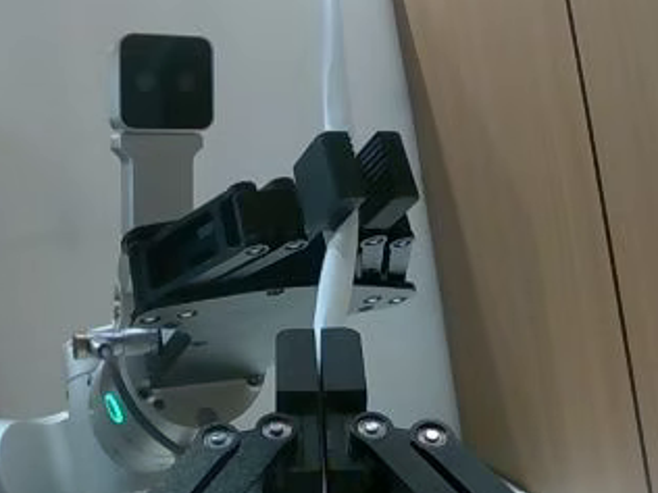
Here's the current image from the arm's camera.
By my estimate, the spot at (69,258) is 0.88 meters from the camera.
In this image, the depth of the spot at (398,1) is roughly 0.99 meters.
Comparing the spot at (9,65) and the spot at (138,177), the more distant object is the spot at (9,65).
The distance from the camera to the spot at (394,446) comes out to 0.15 meters.
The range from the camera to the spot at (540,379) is 0.84 meters.
